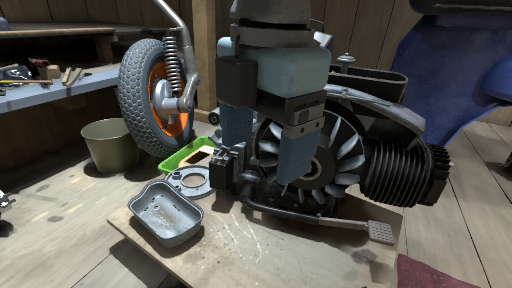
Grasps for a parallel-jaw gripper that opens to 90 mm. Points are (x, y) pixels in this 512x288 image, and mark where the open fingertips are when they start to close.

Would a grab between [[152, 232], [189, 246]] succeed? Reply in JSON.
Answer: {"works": true}

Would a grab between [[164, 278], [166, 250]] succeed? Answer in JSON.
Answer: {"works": false, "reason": "finger_hits_object"}

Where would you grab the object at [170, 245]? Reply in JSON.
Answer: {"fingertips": [[151, 244], [197, 243]]}

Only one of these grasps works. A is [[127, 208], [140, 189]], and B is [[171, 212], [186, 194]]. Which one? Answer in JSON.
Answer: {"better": "B", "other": "misses"}

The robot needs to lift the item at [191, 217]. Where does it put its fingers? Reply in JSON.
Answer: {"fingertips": [[174, 211], [183, 192]]}

